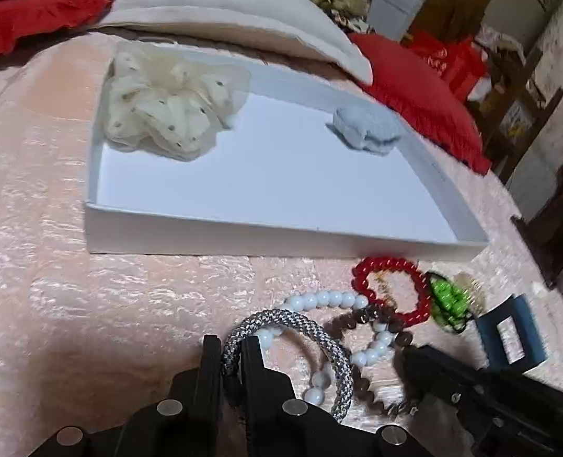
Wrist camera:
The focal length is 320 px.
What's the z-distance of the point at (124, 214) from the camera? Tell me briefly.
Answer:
The point at (124, 214) sits 119mm from the camera.
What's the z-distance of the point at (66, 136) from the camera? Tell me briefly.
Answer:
The point at (66, 136) sits 170mm from the camera.
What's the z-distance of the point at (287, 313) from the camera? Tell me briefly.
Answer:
The point at (287, 313) sits 139mm from the camera.
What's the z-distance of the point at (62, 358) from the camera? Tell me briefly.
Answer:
The point at (62, 358) sits 97mm from the camera.
